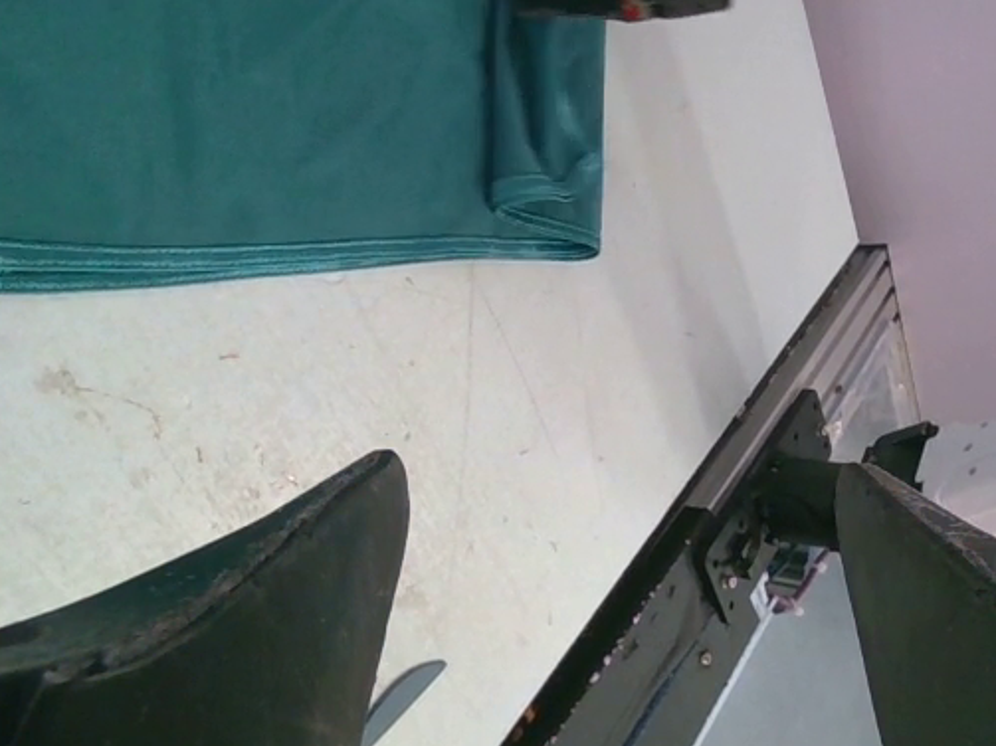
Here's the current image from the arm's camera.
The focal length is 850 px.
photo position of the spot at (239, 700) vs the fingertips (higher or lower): lower
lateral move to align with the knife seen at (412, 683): 9.5 cm left
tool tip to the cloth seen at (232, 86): 24.9 cm
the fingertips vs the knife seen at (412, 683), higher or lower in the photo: higher
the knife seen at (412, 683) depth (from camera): 38.7 cm
